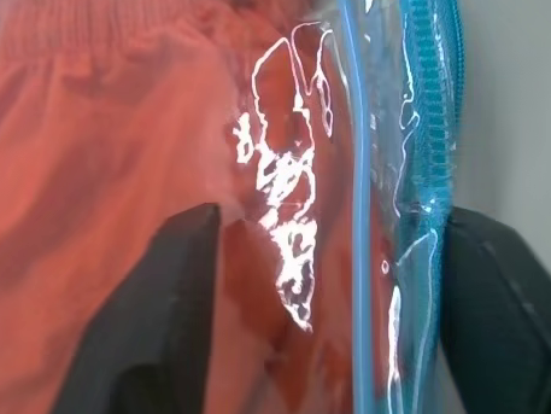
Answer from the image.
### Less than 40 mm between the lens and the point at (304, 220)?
no

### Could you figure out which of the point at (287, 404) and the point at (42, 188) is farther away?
the point at (42, 188)

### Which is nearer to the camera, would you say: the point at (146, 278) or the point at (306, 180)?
the point at (146, 278)

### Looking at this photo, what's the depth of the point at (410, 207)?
approx. 92 mm

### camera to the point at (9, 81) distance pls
approx. 146 mm

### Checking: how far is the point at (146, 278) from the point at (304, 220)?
approx. 43 mm

